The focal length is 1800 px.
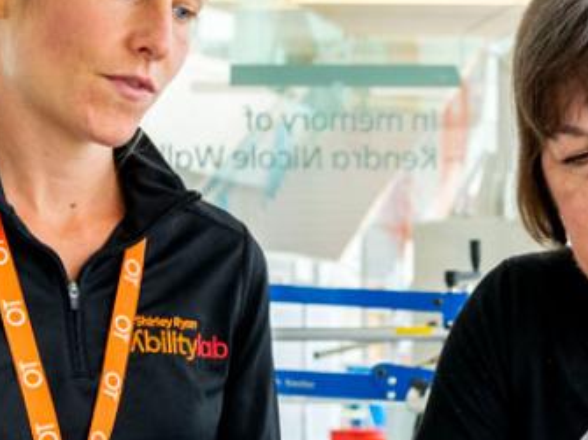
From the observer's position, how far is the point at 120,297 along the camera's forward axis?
160 centimetres

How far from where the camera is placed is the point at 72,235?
165 centimetres

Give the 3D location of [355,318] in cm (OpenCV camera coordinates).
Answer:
(19, 31, 568)

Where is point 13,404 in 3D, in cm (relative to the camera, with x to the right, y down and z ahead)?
(-23, 15, 156)

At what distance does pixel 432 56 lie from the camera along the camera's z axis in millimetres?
5289

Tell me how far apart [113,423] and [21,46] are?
13.3 inches

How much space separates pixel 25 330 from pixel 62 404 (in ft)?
0.23

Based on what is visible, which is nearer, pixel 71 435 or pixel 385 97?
pixel 71 435

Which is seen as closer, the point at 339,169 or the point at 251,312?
the point at 251,312

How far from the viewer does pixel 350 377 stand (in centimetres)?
429

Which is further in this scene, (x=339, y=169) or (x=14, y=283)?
(x=339, y=169)

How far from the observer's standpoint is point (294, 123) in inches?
207

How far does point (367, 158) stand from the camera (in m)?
5.23

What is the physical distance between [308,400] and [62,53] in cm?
367

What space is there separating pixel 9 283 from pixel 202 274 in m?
0.18

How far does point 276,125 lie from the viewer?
5.27m

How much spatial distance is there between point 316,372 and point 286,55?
1.22 m

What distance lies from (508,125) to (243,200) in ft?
2.62

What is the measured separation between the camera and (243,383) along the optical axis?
171 cm

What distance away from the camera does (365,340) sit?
4365mm

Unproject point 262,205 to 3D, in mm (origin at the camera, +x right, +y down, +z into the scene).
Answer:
(-87, -40, 5281)
